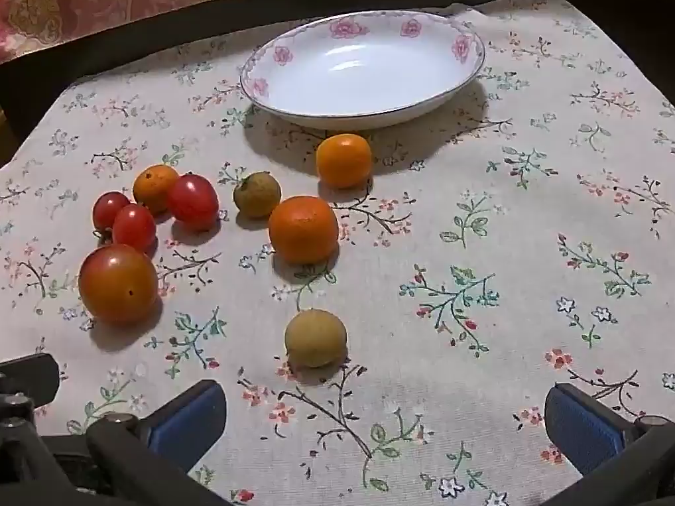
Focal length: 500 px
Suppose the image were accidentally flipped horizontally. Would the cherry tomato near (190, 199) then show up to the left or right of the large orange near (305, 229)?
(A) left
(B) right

(B)

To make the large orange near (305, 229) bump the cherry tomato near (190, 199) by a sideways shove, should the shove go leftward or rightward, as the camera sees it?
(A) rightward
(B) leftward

(B)

